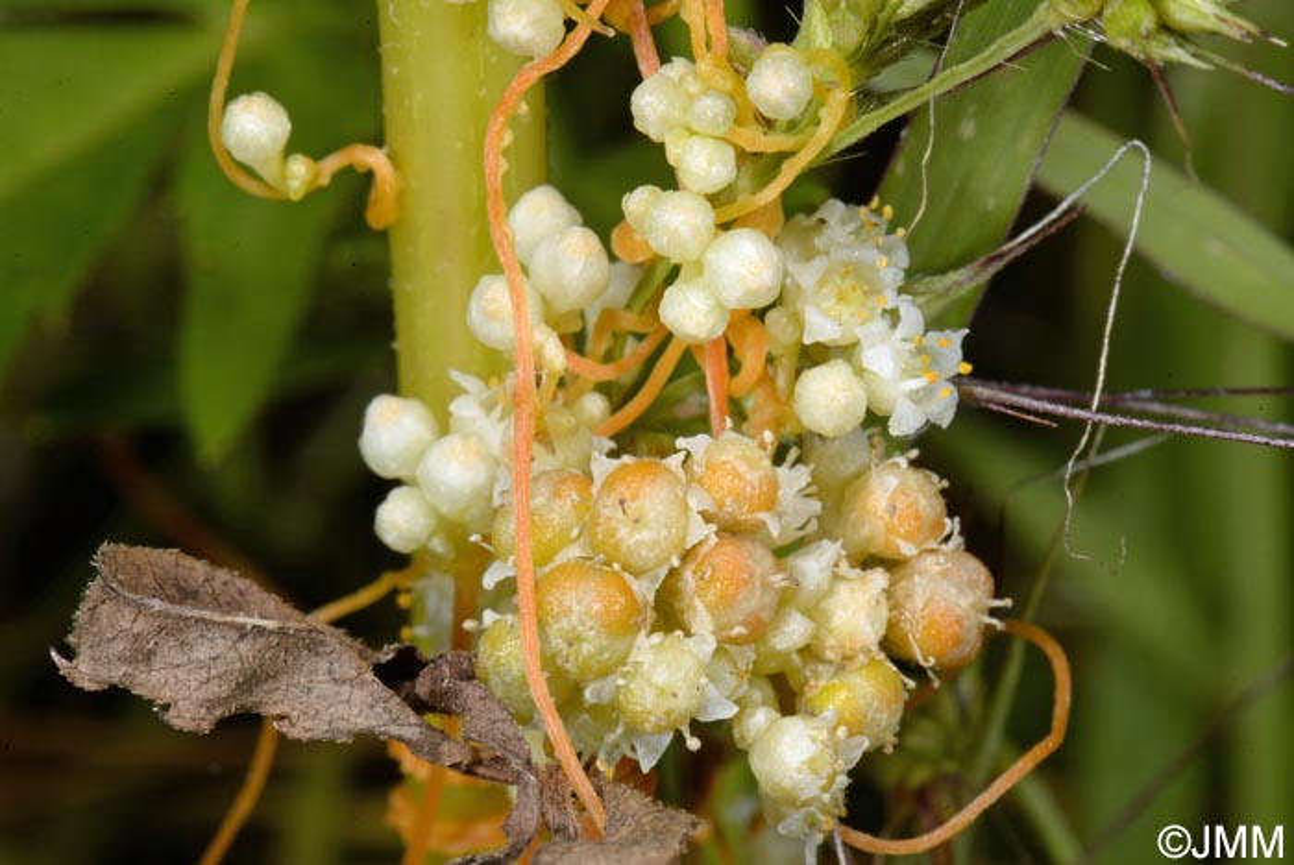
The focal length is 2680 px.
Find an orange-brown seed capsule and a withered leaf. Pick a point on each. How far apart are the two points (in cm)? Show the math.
Orange-brown seed capsule: at (938, 609), depth ≈ 7.4 cm
Withered leaf: at (231, 655), depth ≈ 7.3 cm
Difference across the image ≈ 1.9 cm
Depth difference = 7.4 - 7.3 = 0.1 cm
Straight-line distance = √(difference across the image² + depth difference²) = √(1.9² + 0.1²) = 1.9 cm
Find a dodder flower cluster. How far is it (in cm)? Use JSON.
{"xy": [731, 503], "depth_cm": 7.1}
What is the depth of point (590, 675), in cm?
7.1
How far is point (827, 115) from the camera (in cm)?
7.1
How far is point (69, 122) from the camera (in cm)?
10.3
